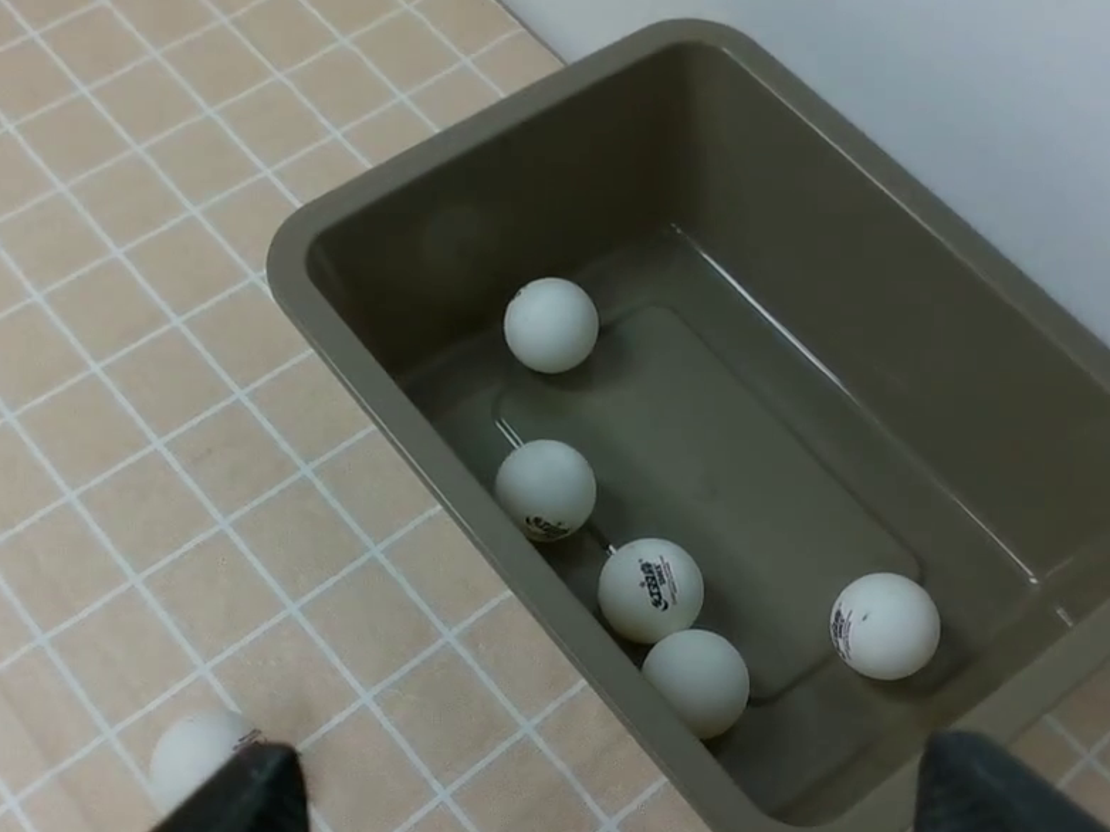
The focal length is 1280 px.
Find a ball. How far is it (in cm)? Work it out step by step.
Location: (882, 618)
Edge pixels: (846, 587), (924, 665)
Apparent size = √((924 - 846)² + (665 - 587)²) = 110 px
True size ≈ 4.0 cm
Depth = focal length · true size / apparent size = 1280 · 4.0 / 110 = 46.5 cm
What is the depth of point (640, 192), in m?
0.58
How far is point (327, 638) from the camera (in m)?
0.49
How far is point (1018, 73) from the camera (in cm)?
43.9
